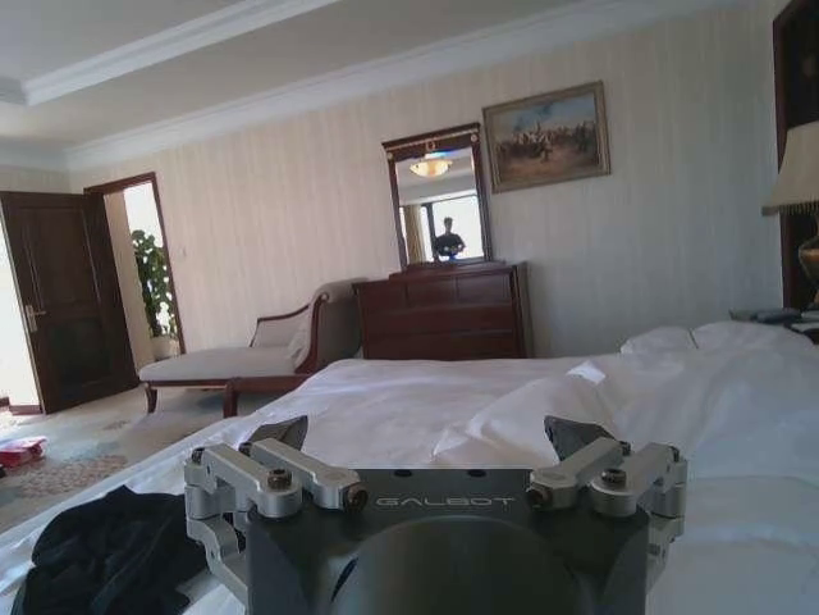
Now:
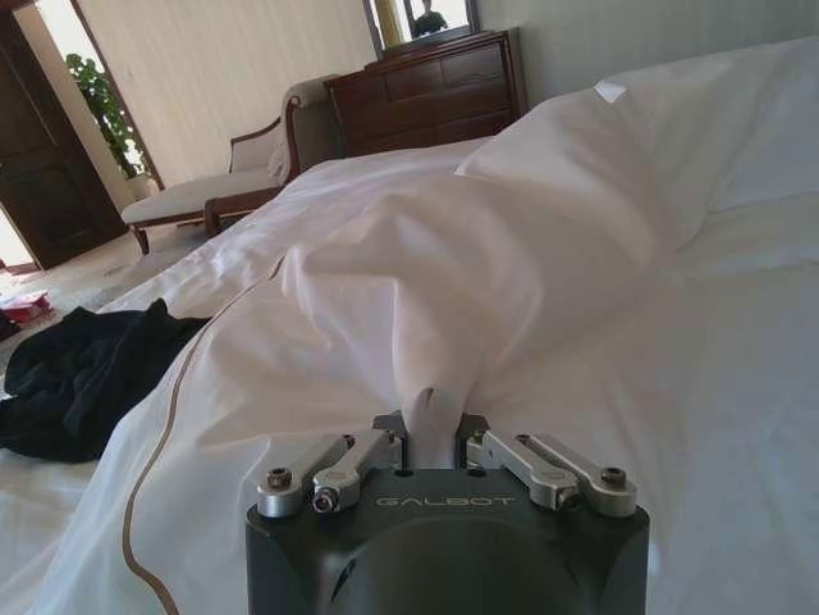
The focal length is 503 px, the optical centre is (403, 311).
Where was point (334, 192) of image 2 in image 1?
[353, 395]
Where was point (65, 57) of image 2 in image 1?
[132, 231]
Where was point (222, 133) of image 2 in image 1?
[251, 311]
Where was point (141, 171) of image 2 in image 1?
[166, 331]
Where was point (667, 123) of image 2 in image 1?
[636, 409]
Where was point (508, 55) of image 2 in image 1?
[516, 285]
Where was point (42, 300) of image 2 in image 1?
[37, 447]
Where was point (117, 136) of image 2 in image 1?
[154, 299]
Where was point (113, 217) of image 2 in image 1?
[129, 370]
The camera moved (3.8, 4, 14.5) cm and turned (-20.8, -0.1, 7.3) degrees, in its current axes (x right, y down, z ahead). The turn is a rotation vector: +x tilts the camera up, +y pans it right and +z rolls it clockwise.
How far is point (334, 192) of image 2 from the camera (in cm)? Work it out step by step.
Same point in image 1: (353, 395)
Lens distortion: small
With the camera's turn undone = (353, 395) rotated by (20.8, 0.1, -7.3) degrees = (353, 217)
Disparity in y = 217 − 192 = 25 px
Pixels from centre = 217 − 311 = -94 px
Depth = (focal length × move down − pixels from centre × move ahead) / disparity = (503 × 4 − (-94) × 14.5) / 25 = (2012 − (-1363)) / 25 = 3375 / 25 = 135.0 cm
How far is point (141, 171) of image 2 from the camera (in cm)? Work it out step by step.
Same point in image 1: (166, 331)
Lens distortion: small
With the camera's turn undone = (166, 331) rotated by (20.8, 0.1, -7.3) degrees = (150, 175)
Disparity in x = 150 − 141 = 9 px, too small to triangulate
Depth ≈ 494.2 cm
